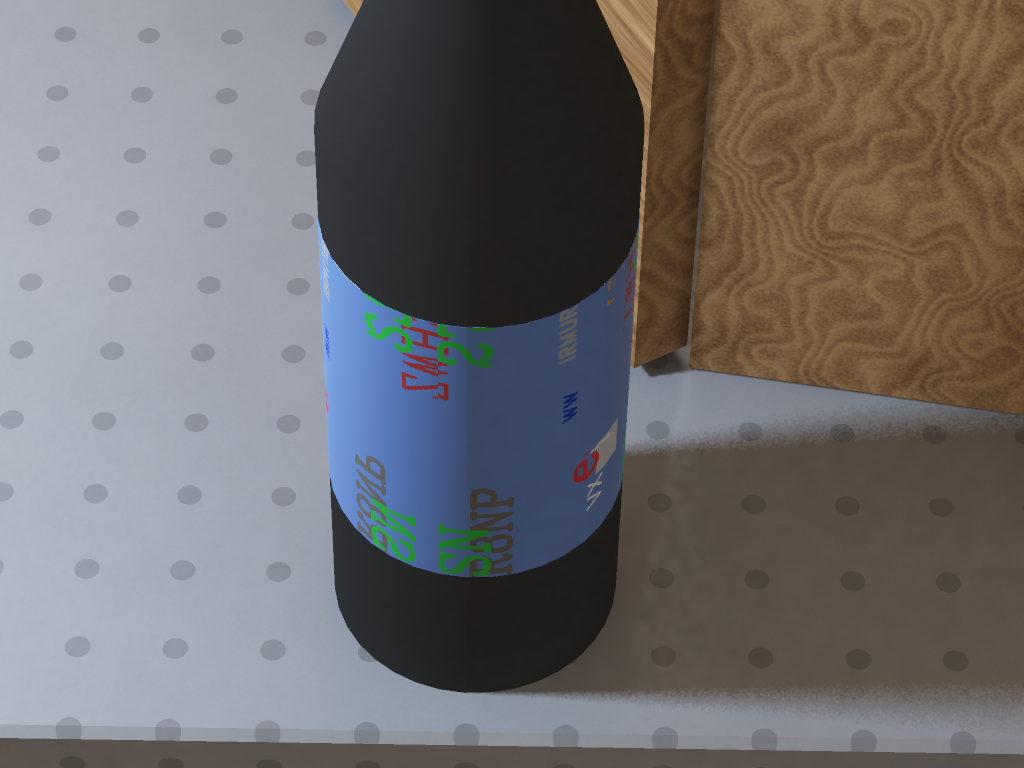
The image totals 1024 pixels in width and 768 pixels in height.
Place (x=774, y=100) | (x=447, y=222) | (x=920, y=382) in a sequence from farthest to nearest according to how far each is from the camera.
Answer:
(x=920, y=382)
(x=774, y=100)
(x=447, y=222)

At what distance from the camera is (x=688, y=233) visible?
0.71 meters

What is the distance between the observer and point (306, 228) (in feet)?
2.52

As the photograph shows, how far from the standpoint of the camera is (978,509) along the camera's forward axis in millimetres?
718

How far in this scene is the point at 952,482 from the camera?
0.72 m

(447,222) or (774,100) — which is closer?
(447,222)

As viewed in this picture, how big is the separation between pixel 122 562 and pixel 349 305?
12.2 centimetres

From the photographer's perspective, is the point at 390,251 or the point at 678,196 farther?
the point at 678,196

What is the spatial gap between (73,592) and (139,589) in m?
0.01

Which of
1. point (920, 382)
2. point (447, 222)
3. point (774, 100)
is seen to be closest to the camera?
point (447, 222)

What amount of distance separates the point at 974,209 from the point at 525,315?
134 millimetres

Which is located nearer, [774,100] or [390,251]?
[390,251]

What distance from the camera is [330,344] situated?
630 millimetres

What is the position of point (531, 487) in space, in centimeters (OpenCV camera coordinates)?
(0.4, 2.0, 63.5)

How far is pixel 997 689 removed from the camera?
687mm

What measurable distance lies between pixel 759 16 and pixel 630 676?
14.0 cm

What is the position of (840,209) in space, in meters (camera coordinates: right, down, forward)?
(0.069, -0.037, 0.695)

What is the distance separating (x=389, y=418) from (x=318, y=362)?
121mm

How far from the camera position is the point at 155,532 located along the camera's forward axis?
0.71 m

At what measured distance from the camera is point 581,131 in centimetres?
57.7

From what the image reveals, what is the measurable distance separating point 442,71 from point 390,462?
0.324 feet

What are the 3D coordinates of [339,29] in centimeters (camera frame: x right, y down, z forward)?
(-4.2, -8.7, 81.2)

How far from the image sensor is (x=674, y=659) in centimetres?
69.1
